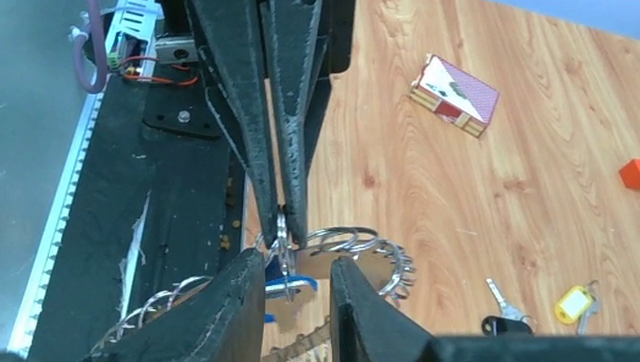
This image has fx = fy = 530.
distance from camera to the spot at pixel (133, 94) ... 0.467 m
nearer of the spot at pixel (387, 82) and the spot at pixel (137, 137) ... the spot at pixel (137, 137)
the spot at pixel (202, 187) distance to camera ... 0.438 m
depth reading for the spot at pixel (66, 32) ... 0.487 m
